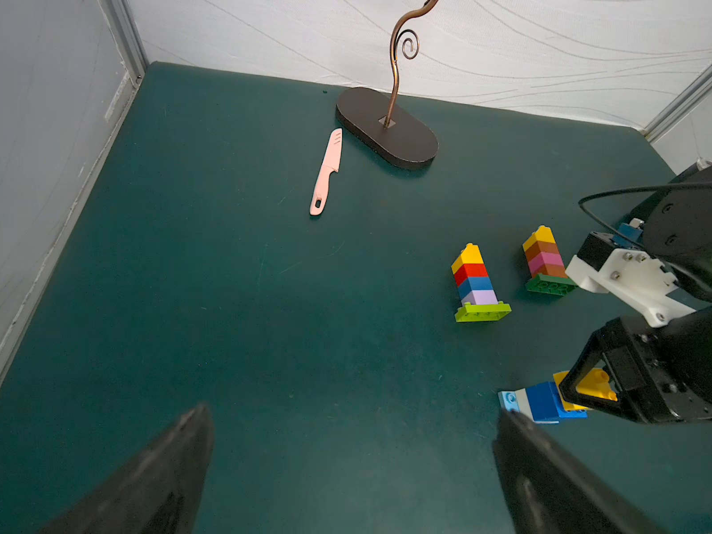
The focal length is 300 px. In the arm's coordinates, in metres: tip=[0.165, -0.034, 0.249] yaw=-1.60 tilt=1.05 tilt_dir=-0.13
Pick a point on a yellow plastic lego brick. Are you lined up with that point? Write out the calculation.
Yellow plastic lego brick: pixel (595, 386)
Spot straight below the gripper: (314, 452)
Gap right in the image ≈ 0.239 m
Gap up in the image ≈ 0.043 m
Image right, in the arm's axes = (cos(yaw), sin(yaw)) = (cos(-1.60), sin(-1.60)) = (-0.029, -1.000)
Image up, in the arm's axes = (-sin(yaw), cos(yaw)) = (1.000, -0.029)
Move = gap right * image right + gap up * image up = 0.239 * (-0.029, -1.000) + 0.043 * (1.000, -0.029) = (0.036, -0.240) m
New position = tip + move = (0.165, -0.034) + (0.036, -0.240) = (0.201, -0.274) m
Distance to move = sqrt(0.036^2 + (-0.240)^2) = 0.243 m
Lined up (within 0.02 m)? 0.243 >= 0.02, so no
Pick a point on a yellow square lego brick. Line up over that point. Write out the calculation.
Yellow square lego brick: pixel (470, 254)
Spot straight below the gripper: (314, 452)
Gap right in the image ≈ 0.201 m
Gap up in the image ≈ 0.219 m
Image right, in the arm's axes = (cos(yaw), sin(yaw)) = (cos(-1.60), sin(-1.60)) = (-0.029, -1.000)
Image up, in the arm's axes = (-sin(yaw), cos(yaw)) = (1.000, -0.029)
Move = gap right * image right + gap up * image up = 0.201 * (-0.029, -1.000) + 0.219 * (1.000, -0.029) = (0.213, -0.207) m
New position = tip + move = (0.165, -0.034) + (0.213, -0.207) = (0.378, -0.241) m
Distance to move = sqrt(0.213^2 + (-0.207)^2) = 0.297 m
Lined up to begin with (within 0.02 m)? 0.297 >= 0.02, so no
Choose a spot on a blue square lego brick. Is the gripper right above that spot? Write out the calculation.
Blue square lego brick: pixel (476, 282)
Spot straight below the gripper: (314, 452)
Gap right in the image ≈ 0.199 m
Gap up in the image ≈ 0.177 m
Image right, in the arm's axes = (cos(yaw), sin(yaw)) = (cos(-1.60), sin(-1.60)) = (-0.029, -1.000)
Image up, in the arm's axes = (-sin(yaw), cos(yaw)) = (1.000, -0.029)
Move = gap right * image right + gap up * image up = 0.199 * (-0.029, -1.000) + 0.177 * (1.000, -0.029) = (0.171, -0.204) m
New position = tip + move = (0.165, -0.034) + (0.171, -0.204) = (0.336, -0.238) m
Distance to move = sqrt(0.171^2 + (-0.204)^2) = 0.266 m
Lined up (within 0.02 m)? 0.266 >= 0.02, so no
